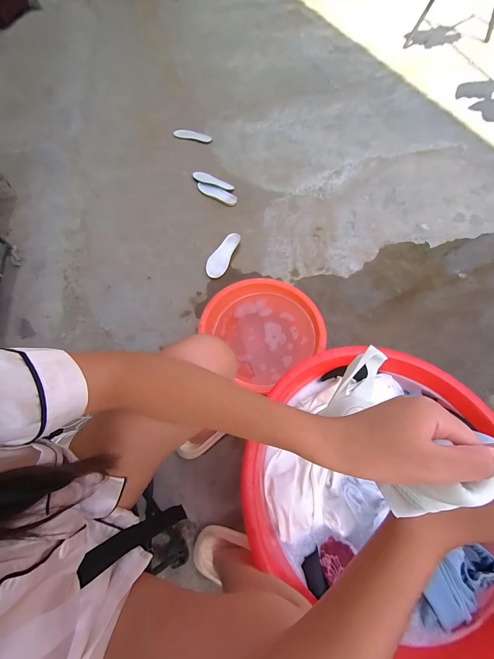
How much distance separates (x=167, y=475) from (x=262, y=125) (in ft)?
5.75

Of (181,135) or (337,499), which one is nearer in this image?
(337,499)

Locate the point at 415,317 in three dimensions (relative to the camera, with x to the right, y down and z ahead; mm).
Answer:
(598, -44, 878)

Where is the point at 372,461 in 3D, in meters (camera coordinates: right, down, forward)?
(0.084, 0.088, 0.165)

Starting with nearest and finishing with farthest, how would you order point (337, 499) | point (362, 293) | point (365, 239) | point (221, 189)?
point (337, 499) < point (362, 293) < point (365, 239) < point (221, 189)

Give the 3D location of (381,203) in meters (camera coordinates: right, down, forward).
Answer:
(0.604, -0.566, 1.109)

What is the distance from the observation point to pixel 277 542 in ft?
1.71

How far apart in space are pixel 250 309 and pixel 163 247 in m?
0.56

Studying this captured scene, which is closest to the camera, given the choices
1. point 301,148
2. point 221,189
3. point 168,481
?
point 168,481

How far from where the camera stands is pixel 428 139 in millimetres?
1314

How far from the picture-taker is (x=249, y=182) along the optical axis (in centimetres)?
123.8

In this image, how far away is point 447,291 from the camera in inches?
36.26

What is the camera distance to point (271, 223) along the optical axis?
3.526 feet

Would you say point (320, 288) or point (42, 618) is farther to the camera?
point (320, 288)

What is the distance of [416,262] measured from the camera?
0.96 m

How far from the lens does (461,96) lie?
1.51 metres

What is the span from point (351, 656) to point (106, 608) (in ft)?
1.04

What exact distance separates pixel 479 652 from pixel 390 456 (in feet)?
1.89

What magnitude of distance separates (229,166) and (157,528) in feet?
4.94

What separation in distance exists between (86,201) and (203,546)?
1.46m

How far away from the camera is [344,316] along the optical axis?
878mm

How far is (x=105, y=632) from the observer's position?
11.70 inches

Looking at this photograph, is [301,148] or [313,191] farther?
[301,148]
